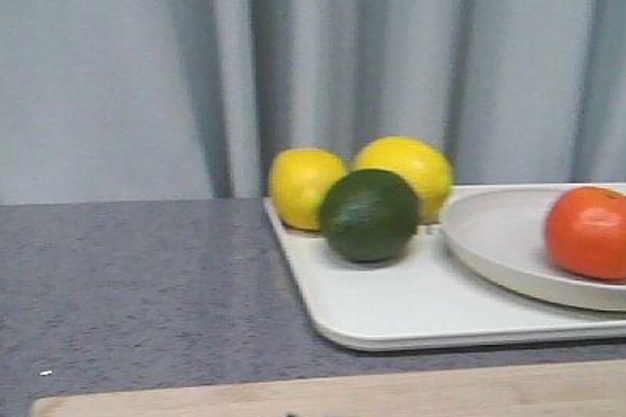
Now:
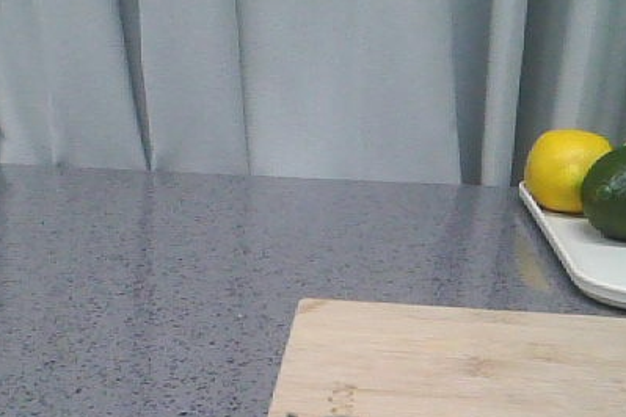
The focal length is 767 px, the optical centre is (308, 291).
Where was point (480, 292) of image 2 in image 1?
[230, 346]
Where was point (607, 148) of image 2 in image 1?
[340, 170]
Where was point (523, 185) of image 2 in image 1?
[269, 203]
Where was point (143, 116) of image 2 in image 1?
out of view
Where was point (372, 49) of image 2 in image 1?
[102, 66]
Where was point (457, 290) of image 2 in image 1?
[207, 347]
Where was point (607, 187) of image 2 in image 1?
[340, 218]
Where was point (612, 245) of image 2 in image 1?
[351, 269]
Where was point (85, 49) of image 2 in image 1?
out of view
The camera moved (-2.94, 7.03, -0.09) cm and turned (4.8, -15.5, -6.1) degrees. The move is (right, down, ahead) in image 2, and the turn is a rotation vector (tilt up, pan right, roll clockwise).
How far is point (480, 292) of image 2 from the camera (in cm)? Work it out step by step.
In image 1: (230, 346)
Lens distortion: small
Corrected for the turn = (230, 346) rotated by (-4.8, 15.5, 6.1) degrees = (430, 415)
Shift in y = 415 - 292 = 123 px
Pixels from centre = 415 - 291 = 124 px
Depth = (focal length × move down - pixels from centre × move ahead) / shift = (767 × 7.03 - 124 × (-0.09)) / 123 = (5392.01 - (-11.16)) / 123 = 5403.17 / 123 = 43.9 cm
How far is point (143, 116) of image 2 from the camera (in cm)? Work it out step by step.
In image 1: out of view, so can't triangulate
Depth ≈ 68.4 cm
